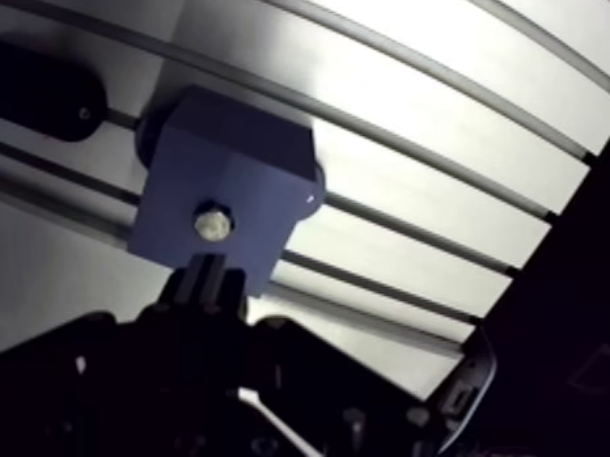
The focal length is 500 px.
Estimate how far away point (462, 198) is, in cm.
31.3
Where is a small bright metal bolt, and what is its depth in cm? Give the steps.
Pixel: (212, 223)
Edge pixels: (202, 213), (226, 238)
Size in pixels = sqrt((226 - 202)**2 + (238 - 213)**2) = 35 px
True size ~ 1.6 cm
Distance = focal length * true size / size in pixels = 500 * 1.6 / 35 = 22.9 cm
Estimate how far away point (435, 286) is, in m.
0.349
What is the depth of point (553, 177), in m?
0.305
